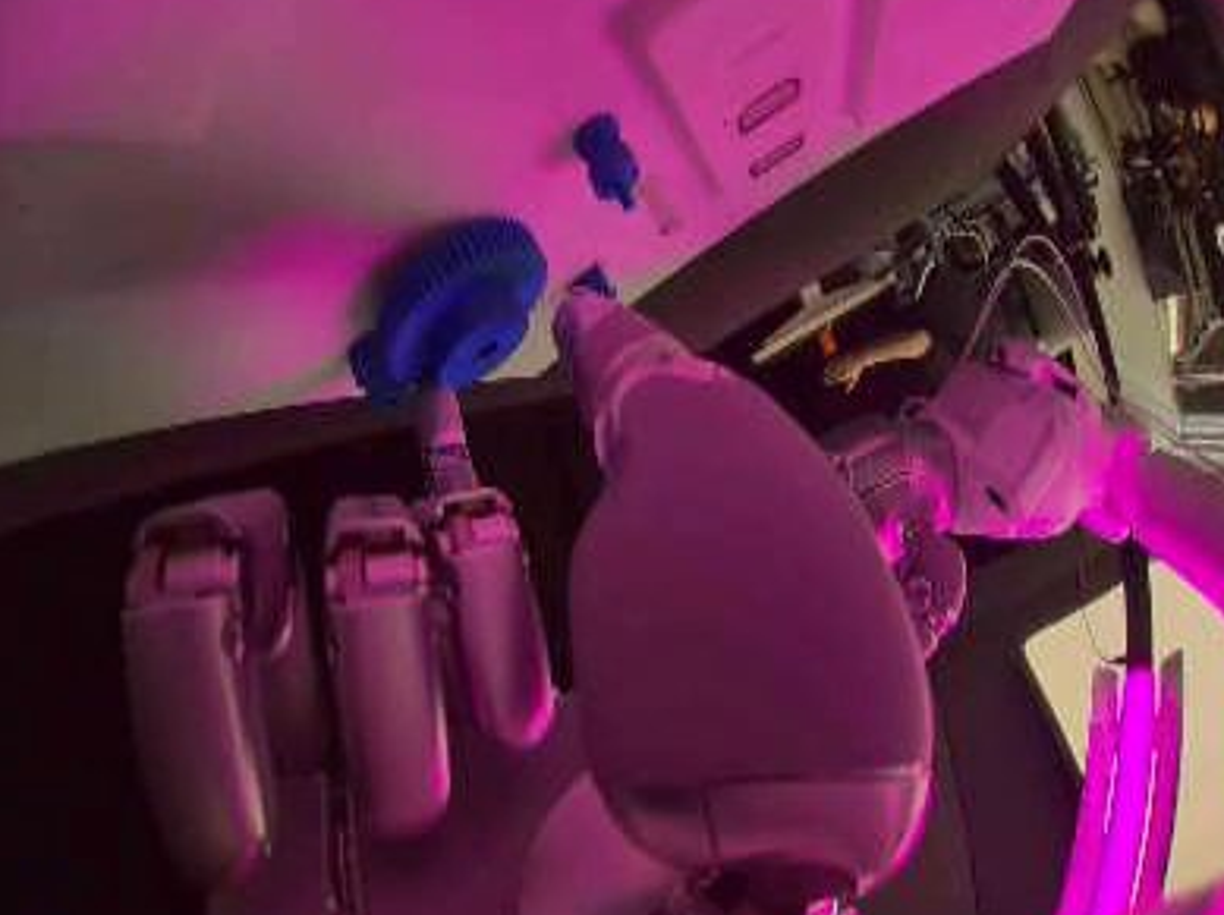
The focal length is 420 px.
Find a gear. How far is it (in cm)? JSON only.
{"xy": [464, 303], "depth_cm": 12.8}
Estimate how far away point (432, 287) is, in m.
0.117
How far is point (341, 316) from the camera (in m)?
0.123
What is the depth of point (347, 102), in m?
0.062
